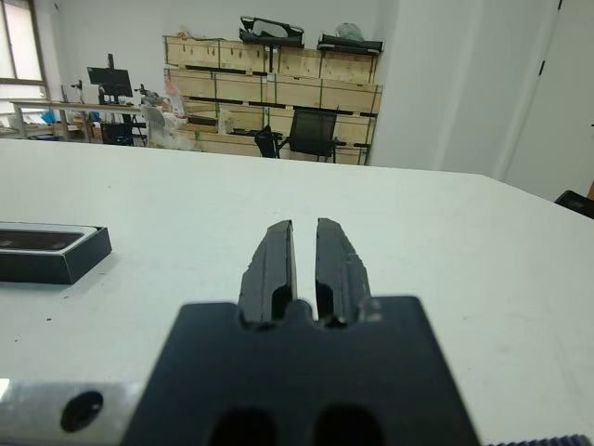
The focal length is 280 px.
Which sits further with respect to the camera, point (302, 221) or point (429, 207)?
point (429, 207)

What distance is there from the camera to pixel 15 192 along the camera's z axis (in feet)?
1.095

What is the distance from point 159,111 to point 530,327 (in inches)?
130.54

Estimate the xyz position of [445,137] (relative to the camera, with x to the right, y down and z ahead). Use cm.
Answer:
(132.5, -97.0, 263.3)

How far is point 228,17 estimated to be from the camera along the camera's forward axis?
2.915 metres

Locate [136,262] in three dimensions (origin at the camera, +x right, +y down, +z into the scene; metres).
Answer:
(-0.129, 0.018, 0.210)

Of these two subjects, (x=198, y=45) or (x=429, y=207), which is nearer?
(x=429, y=207)

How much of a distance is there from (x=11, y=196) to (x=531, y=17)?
342.2 centimetres

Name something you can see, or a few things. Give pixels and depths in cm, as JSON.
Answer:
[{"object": "box", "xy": [50, 253], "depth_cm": 17.2}]

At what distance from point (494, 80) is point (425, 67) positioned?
61.0cm

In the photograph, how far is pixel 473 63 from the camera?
2.386m

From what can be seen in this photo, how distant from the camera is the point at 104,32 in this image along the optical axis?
3.138 m

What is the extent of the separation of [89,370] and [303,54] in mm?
3166

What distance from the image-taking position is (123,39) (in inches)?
123.58

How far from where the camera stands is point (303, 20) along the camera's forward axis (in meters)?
2.866

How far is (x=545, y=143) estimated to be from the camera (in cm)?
222.1

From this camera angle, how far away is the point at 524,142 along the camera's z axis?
2.446 m

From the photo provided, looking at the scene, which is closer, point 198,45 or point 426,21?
point 426,21
